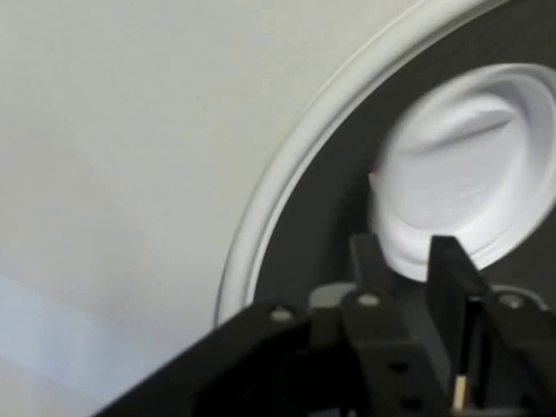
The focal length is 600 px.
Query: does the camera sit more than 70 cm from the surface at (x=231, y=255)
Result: No.
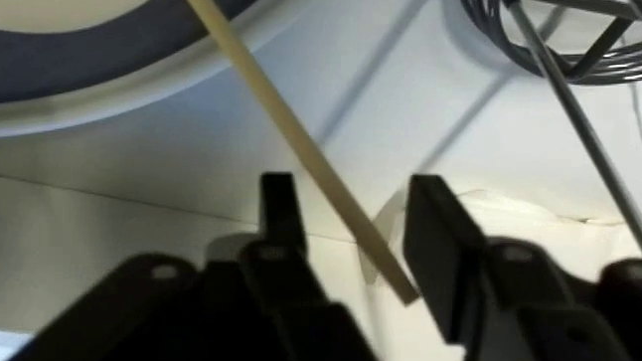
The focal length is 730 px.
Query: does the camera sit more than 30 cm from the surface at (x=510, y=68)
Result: Yes.
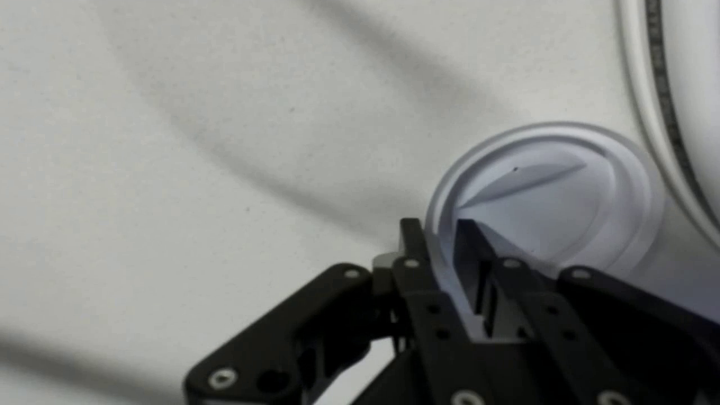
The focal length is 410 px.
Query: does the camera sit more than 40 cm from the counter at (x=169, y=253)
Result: No.
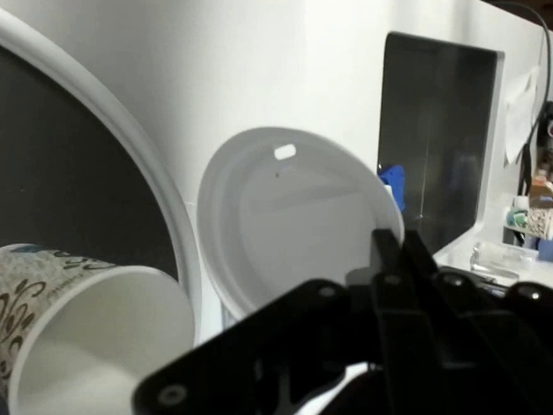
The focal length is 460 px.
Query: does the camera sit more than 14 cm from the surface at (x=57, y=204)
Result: Yes.
